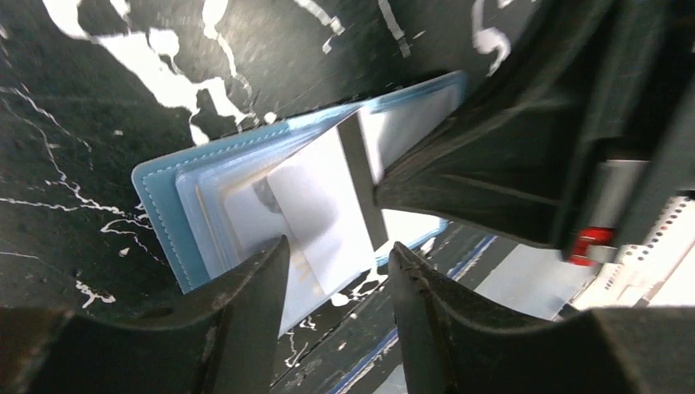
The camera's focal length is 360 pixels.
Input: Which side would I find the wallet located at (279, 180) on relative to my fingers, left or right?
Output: left
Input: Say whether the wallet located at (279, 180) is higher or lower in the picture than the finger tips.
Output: Higher
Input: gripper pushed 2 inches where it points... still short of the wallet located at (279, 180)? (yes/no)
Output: No
